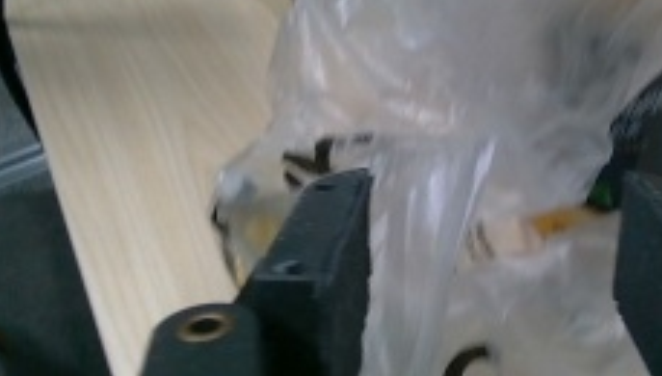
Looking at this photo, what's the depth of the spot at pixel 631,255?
approx. 3.6 in
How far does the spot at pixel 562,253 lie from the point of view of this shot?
approx. 9.0 in
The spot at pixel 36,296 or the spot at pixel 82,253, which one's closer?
the spot at pixel 82,253
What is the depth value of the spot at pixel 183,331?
approx. 2.8 in
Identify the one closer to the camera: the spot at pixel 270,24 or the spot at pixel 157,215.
the spot at pixel 157,215
